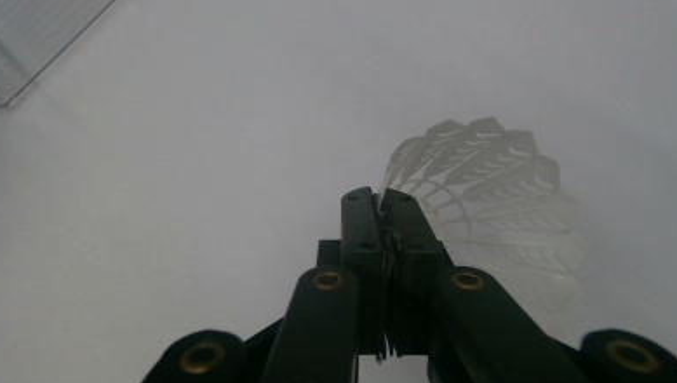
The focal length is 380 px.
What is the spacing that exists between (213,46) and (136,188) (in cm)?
9.6

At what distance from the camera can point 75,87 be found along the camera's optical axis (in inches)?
9.66

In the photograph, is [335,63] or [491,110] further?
[335,63]

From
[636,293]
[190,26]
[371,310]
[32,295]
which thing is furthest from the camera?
[190,26]

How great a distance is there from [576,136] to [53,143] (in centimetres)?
29.3

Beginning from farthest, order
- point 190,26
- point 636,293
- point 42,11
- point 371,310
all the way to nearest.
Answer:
point 42,11 → point 190,26 → point 636,293 → point 371,310

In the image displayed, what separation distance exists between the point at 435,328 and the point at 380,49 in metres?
0.169

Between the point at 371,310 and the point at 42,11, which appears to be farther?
the point at 42,11

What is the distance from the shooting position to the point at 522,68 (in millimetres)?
187

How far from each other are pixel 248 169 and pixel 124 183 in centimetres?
7.5

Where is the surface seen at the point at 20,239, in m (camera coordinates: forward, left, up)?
(0.219, 0.183, -0.028)

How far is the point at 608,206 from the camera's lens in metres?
0.161

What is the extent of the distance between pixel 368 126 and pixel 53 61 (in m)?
0.223

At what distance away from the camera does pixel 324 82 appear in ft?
0.681

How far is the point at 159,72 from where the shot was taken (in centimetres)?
23.4

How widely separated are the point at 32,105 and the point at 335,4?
0.207 m

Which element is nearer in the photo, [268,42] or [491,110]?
[491,110]

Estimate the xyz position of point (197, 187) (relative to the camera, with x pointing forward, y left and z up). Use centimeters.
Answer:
(20.4, 7.6, 0.2)

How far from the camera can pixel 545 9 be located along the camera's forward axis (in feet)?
0.635

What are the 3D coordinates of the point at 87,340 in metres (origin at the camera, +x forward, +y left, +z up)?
(0.191, 0.127, -0.075)

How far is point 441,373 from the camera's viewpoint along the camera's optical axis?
0.225ft

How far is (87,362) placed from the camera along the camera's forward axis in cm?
18.8

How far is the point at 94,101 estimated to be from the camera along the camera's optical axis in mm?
238
